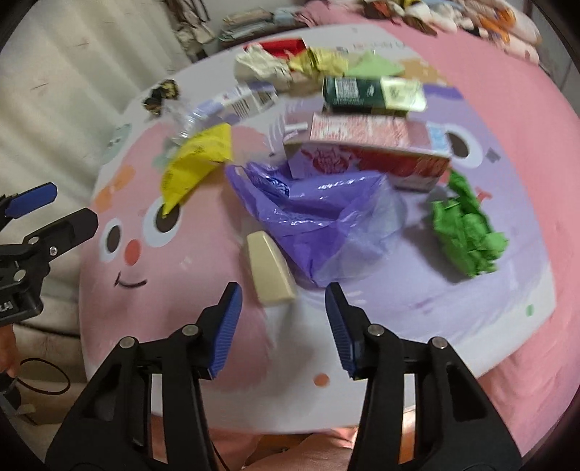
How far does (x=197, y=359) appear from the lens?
62 millimetres

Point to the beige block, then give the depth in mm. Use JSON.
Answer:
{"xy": [269, 270], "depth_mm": 154}

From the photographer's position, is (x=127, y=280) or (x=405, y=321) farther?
(x=127, y=280)

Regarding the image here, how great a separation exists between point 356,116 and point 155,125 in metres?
0.334

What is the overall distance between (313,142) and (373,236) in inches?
3.09

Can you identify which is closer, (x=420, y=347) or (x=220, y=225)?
(x=420, y=347)

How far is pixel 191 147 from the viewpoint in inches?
7.89

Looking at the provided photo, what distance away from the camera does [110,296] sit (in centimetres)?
20.6

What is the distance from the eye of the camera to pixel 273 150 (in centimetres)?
22.0

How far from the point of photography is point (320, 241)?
143mm

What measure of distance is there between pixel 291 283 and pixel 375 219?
0.075 m

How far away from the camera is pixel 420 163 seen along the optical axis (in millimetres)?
140

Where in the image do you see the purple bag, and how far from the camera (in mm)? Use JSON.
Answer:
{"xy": [319, 217], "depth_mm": 146}

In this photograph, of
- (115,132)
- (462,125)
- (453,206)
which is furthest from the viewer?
(115,132)

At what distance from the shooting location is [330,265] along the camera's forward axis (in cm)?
14.9

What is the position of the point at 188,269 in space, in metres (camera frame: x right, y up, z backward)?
(-0.093, -0.040, -0.195)

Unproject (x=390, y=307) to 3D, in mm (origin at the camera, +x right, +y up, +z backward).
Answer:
(79, -61, -148)

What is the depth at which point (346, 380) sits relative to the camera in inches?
5.34

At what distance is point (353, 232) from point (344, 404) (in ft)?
0.443
